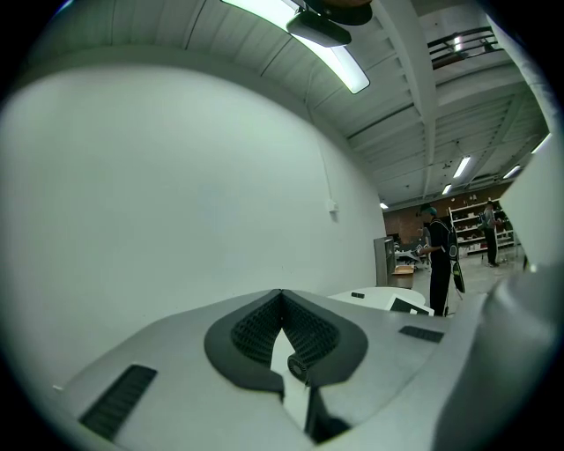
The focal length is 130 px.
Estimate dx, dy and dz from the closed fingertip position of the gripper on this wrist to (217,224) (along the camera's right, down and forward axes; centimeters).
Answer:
(-25.8, -6.0, 37.3)

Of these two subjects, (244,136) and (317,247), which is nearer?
(244,136)

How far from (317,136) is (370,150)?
79.64 inches

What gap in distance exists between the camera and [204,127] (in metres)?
0.483

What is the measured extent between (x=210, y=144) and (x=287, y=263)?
0.682 metres

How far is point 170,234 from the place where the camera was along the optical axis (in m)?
0.373

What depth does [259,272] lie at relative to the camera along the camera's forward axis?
560 millimetres

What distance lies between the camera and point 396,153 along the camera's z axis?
7.649 feet

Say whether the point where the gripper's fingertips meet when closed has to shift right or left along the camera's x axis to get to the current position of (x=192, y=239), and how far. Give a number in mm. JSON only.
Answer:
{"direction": "left", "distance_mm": 325}

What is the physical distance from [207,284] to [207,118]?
29.35 inches

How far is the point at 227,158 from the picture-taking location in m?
0.544

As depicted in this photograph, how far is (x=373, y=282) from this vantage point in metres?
1.496

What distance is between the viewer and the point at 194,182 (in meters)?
0.443

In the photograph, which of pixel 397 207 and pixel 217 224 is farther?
pixel 397 207

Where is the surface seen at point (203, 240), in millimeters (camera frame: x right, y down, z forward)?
(-287, 52, 442)

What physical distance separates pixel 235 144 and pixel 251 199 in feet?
0.981

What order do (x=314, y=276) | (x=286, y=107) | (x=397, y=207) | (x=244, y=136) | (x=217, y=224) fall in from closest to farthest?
(x=217, y=224) < (x=244, y=136) < (x=314, y=276) < (x=286, y=107) < (x=397, y=207)

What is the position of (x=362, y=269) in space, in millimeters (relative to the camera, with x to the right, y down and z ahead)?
(877, 473, 1284)

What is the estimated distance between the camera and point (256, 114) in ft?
2.268

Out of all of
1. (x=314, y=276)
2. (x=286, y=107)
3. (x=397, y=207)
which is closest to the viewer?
(x=314, y=276)

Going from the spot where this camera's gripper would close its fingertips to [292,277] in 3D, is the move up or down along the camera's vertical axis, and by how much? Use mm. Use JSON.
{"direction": "down", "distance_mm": 214}

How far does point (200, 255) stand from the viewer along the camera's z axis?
42.7 centimetres

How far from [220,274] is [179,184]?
14.59 inches

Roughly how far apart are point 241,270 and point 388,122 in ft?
9.040

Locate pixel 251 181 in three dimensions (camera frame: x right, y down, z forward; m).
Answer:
(-0.145, -0.210, 0.607)

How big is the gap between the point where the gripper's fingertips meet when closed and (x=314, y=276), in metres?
0.733

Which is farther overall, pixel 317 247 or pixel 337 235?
pixel 337 235
